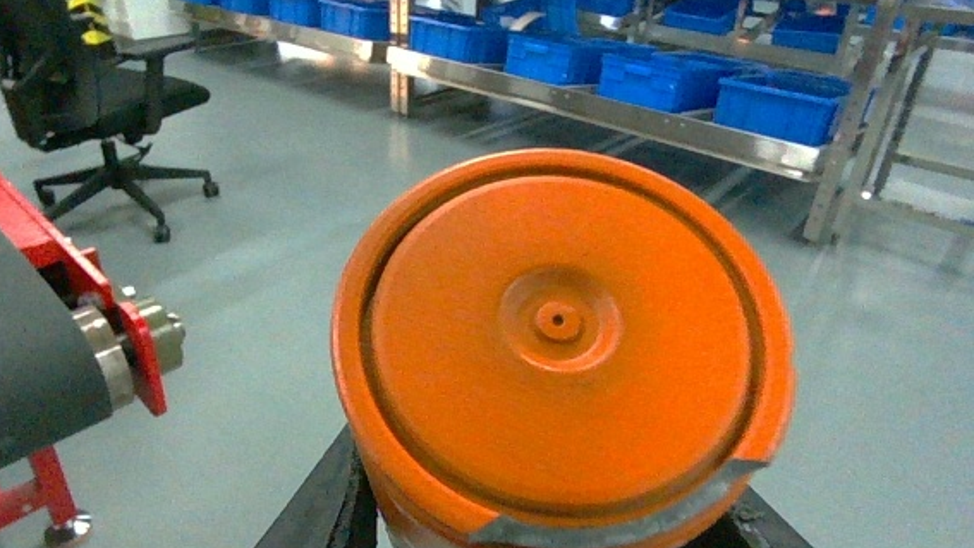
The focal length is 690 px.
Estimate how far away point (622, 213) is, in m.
0.069
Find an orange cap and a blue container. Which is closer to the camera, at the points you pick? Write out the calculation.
Orange cap: pixel (564, 337), depth ≈ 6.5 cm
Blue container: pixel (785, 105), depth ≈ 217.6 cm
Depths: 6.5 < 217.6
Closer: orange cap
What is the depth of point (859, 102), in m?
2.112
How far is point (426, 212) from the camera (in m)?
0.071
